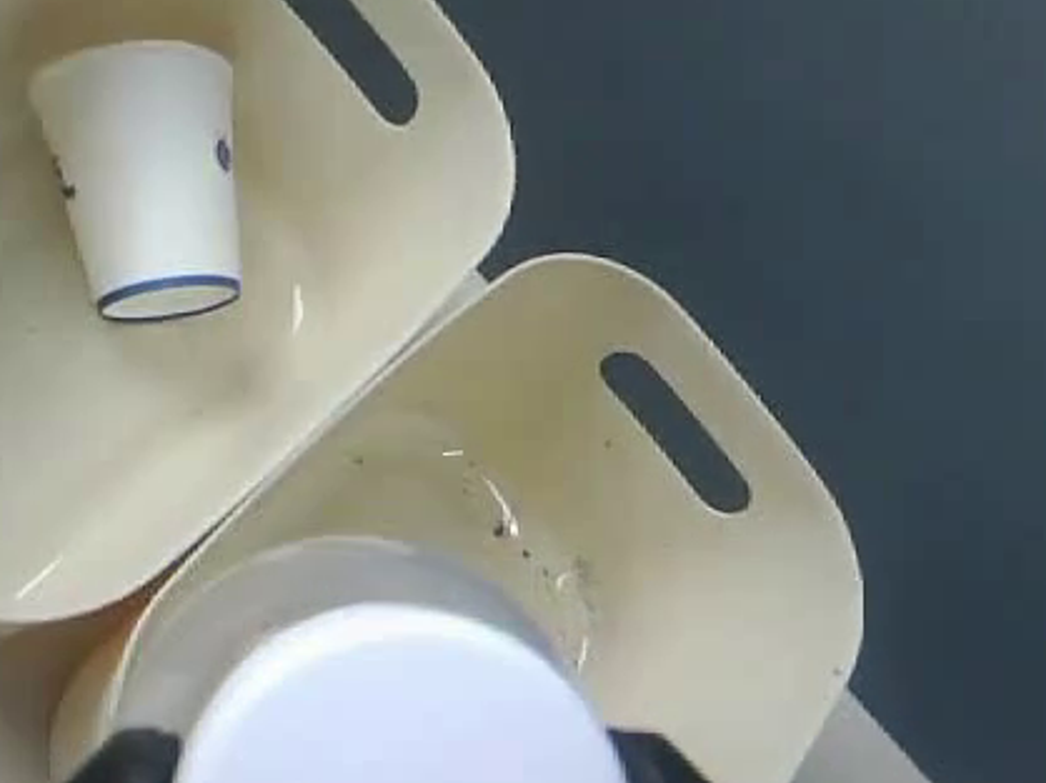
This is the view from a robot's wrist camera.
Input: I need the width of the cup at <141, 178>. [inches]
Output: About 2.4 inches across.
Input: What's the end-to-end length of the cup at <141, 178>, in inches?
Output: 3.8 inches.
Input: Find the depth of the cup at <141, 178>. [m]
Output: Approximately 0.433 metres.
